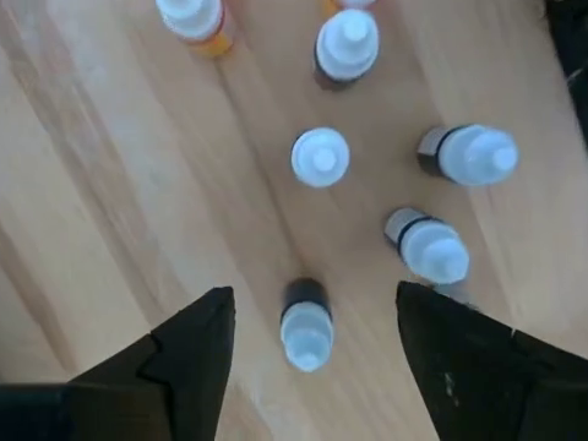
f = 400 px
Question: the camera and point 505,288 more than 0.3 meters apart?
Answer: no

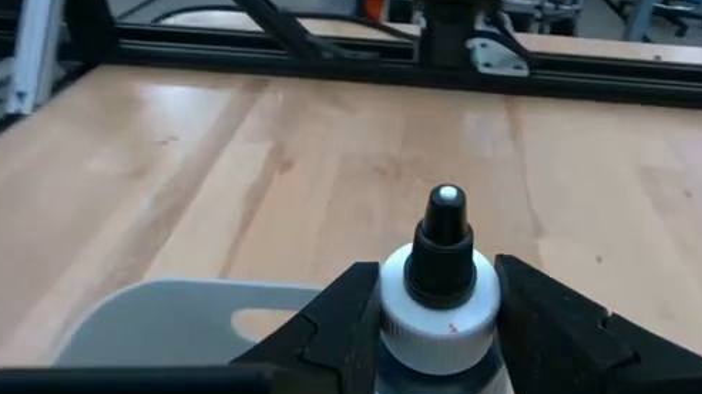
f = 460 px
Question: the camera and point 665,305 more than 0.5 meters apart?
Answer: no

